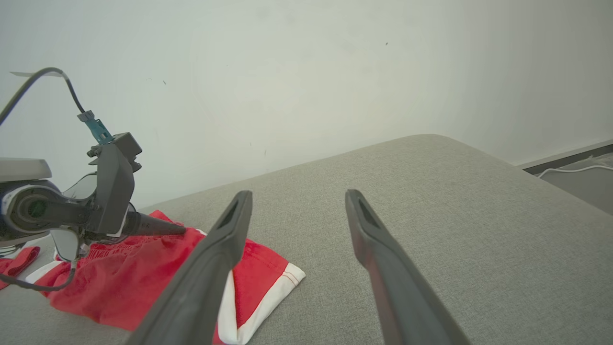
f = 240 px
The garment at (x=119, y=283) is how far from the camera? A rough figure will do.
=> 276mm.
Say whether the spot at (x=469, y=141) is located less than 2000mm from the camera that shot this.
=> yep
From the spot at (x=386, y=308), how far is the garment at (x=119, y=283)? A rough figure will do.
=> About 341mm apart.
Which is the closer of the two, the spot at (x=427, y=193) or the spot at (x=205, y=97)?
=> That would be the spot at (x=427, y=193).
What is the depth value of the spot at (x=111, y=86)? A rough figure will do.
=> It's roughly 558mm from the lens.
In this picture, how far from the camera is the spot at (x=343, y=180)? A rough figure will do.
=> Around 414mm.
